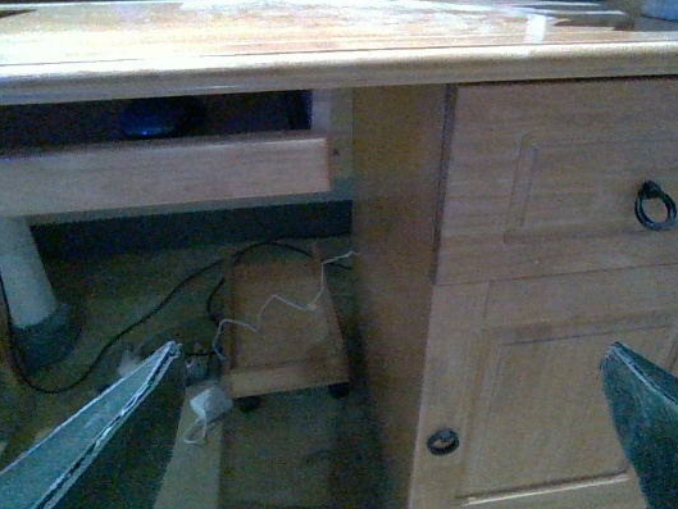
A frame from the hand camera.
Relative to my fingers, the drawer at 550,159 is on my right.
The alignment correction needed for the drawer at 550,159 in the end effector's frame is 17.0 cm right and 8.8 cm down.
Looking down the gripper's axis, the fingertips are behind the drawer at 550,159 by 35.4 cm.
